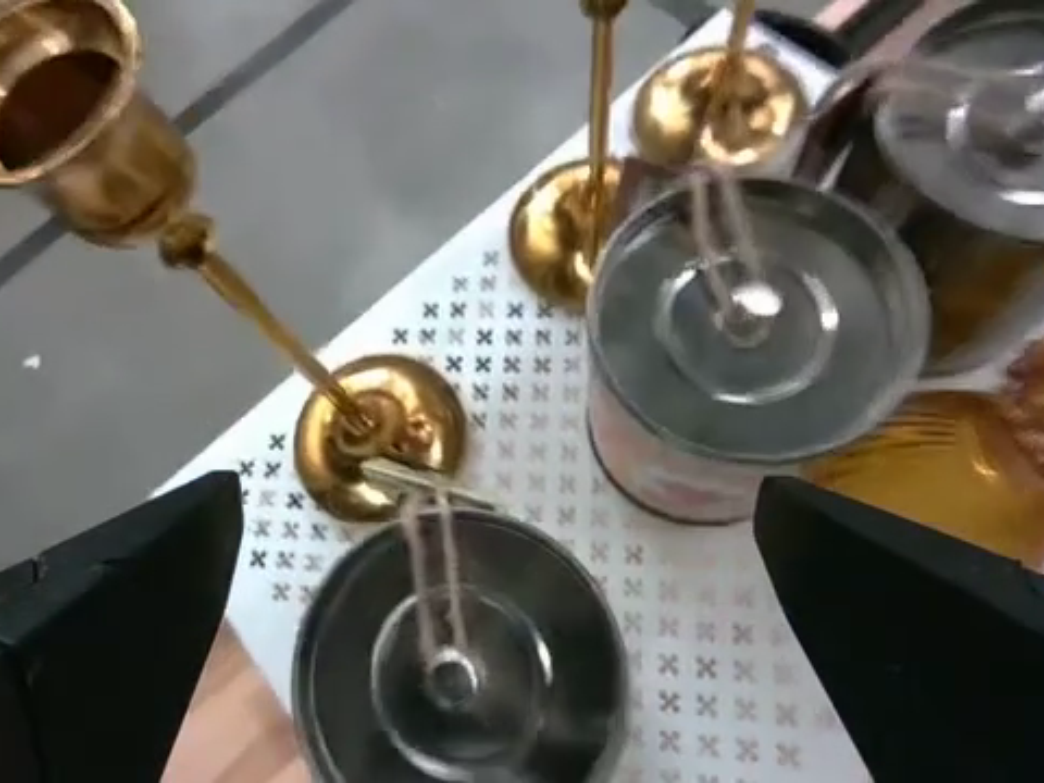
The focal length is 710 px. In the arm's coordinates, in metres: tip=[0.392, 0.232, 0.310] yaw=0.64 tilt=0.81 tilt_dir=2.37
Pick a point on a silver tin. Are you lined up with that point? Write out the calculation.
Silver tin: pixel (710, 412)
Spot straight below the gripper: (524, 586)
Gap right in the image ≈ 0.046 m
Gap up in the image ≈ 0.038 m
Image right, in the arm's axes = (cos(yaw), sin(yaw)) = (cos(0.64), sin(0.64)) = (0.802, 0.597)
Image up, in the arm's axes = (-sin(yaw), cos(yaw)) = (-0.597, 0.802)
Move = gap right × image right + gap up × image up = 0.046 × (0.802, 0.597) + 0.038 × (-0.597, 0.802) = (0.014, 0.058) m
Target = tip + move = (0.392, 0.232) + (0.014, 0.058) = (0.406, 0.290) m
Length of the move = √(0.014² + 0.058²) = 0.060 m
Lined up (within 0.02 m)? 0.060 ≥ 0.02, so no
